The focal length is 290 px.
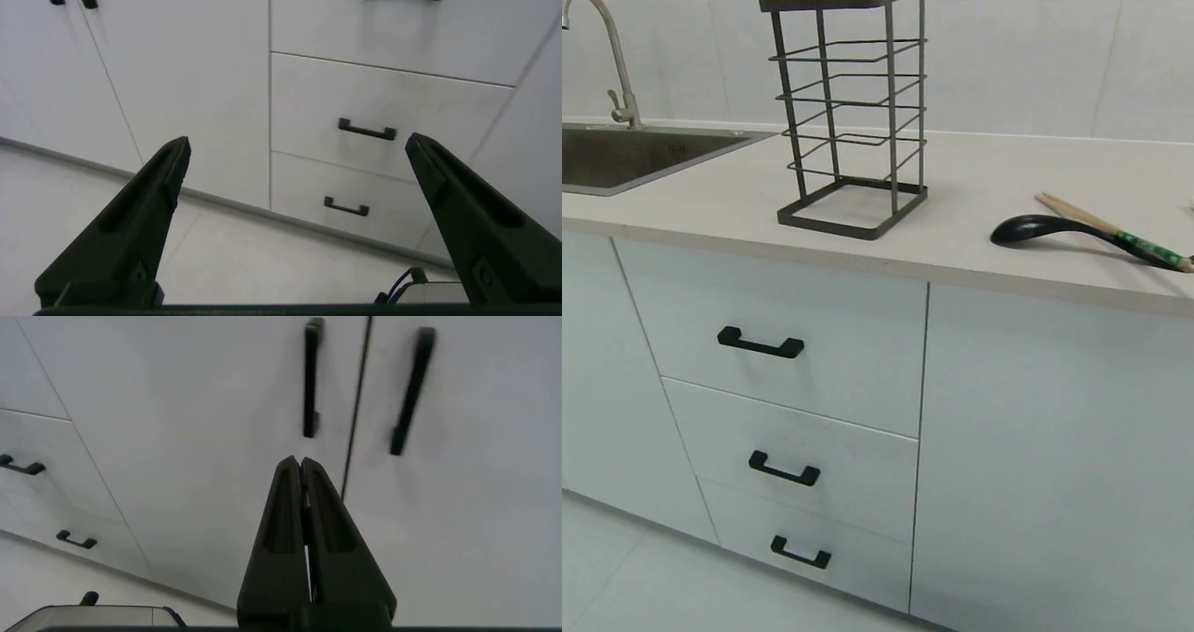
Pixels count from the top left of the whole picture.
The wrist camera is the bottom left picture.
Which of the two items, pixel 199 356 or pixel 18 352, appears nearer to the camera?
pixel 199 356

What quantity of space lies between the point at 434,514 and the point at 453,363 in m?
0.152

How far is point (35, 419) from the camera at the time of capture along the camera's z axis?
422 mm

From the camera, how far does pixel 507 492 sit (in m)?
0.253

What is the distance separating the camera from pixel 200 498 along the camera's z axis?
0.397 metres

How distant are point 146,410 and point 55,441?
0.229m

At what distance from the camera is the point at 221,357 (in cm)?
25.4

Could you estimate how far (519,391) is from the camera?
202mm

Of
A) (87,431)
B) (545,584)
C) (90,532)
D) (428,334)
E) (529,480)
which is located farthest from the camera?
(90,532)

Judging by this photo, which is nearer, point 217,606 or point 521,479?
point 521,479

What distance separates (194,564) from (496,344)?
528mm

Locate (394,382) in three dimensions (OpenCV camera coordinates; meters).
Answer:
(0.088, -0.074, 0.224)

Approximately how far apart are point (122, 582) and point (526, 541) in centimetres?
84.7

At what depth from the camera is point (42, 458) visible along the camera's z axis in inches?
19.21

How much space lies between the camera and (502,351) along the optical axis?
191mm

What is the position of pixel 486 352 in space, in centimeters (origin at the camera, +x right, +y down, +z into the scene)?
(13.9, -8.5, 19.4)

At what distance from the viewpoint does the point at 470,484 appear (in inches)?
10.17
